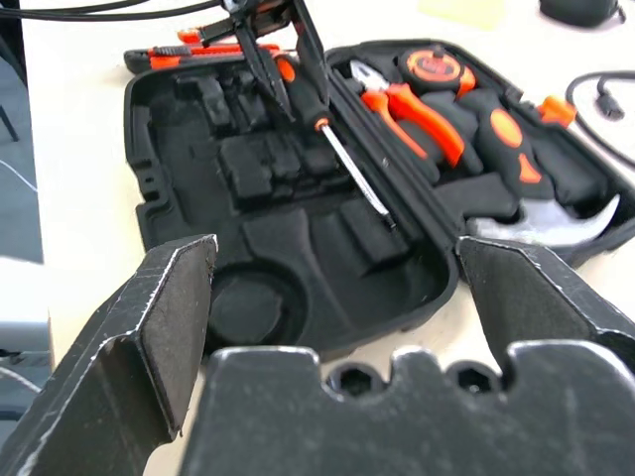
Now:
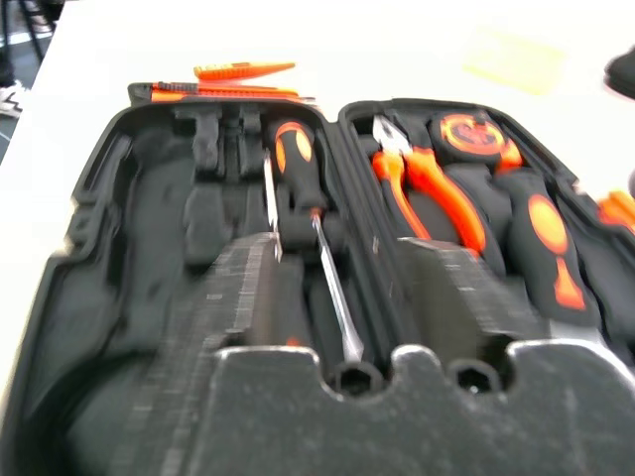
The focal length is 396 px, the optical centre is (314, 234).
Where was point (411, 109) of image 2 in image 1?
[378, 50]
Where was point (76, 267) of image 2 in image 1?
[158, 211]
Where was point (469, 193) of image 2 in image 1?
[443, 114]
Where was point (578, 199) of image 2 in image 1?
[524, 107]
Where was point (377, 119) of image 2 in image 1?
[353, 63]
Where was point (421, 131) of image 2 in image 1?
[392, 69]
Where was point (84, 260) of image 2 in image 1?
[163, 206]
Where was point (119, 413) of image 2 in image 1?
[235, 309]
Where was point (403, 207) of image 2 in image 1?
[396, 130]
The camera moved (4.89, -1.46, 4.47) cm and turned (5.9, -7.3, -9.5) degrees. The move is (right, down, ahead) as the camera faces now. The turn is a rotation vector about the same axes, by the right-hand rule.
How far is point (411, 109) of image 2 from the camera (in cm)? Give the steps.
In image 1: (378, 50)
Lens distortion: small
With the camera's turn undone = (378, 50) rotated by (-5.9, 7.3, 9.5) degrees = (454, 109)
Parallax in x = 454 − 411 = 43 px
Pixels from centre = 454 − 314 = 140 px
Depth = (focal length × move right − pixels from centre × move ahead) / parallax = (396 × 4.89 − 140 × 4.47) / 43 = (1936.44 − 625.8) / 43 = 1310.64 / 43 = 30.5 cm
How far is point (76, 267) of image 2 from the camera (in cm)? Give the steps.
In image 1: (158, 211)
Lens distortion: small
With the camera's turn undone = (158, 211) rotated by (-5.9, 7.3, 9.5) degrees = (216, 232)
Parallax in x = 216 − 76 = 140 px
Pixels from centre = 216 − 314 = -98 px
Depth = (focal length × move right − pixels from centre × move ahead) / parallax = (396 × 4.89 − (-98) × 4.47) / 140 = (1936.44 − (-438.06)) / 140 = 2374.5 / 140 = 17.0 cm
